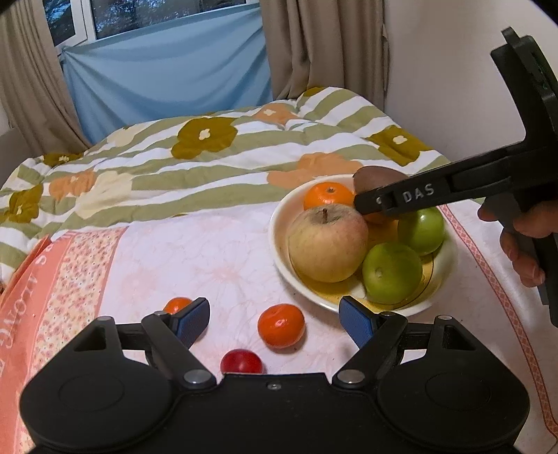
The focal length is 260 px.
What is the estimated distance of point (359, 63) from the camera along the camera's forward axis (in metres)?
1.08

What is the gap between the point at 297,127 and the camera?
84.8 cm

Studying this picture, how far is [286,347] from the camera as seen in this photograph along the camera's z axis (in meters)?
0.21

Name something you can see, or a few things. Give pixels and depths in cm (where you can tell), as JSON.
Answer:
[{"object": "yellow-pink apple", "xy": [326, 242], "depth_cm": 20.4}, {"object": "white bowl", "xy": [279, 245], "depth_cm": 25.4}, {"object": "small tangerine", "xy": [177, 304]}, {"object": "flowered striped quilt", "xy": [210, 150], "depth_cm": 80.9}, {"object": "red plum", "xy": [241, 361], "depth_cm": 17.9}, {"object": "blue sheet", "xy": [168, 77], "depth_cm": 112.0}]

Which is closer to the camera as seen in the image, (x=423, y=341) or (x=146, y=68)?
(x=423, y=341)

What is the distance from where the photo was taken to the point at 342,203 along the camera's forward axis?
266 mm

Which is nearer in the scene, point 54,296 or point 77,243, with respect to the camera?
point 54,296

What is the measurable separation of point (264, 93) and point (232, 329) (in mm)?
1424

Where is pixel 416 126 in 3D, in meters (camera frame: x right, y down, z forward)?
(0.686, -0.565, 1.032)

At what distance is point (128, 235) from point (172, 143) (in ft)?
2.27

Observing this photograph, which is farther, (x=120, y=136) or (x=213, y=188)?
(x=120, y=136)

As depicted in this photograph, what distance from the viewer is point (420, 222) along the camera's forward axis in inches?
9.02

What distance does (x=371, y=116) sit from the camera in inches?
35.29

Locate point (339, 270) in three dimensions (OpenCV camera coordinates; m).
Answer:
(0.052, 0.022, 0.208)

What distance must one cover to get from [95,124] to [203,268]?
153.0 centimetres

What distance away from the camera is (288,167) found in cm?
73.4

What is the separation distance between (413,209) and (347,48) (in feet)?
4.36

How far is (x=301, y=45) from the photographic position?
0.90 meters
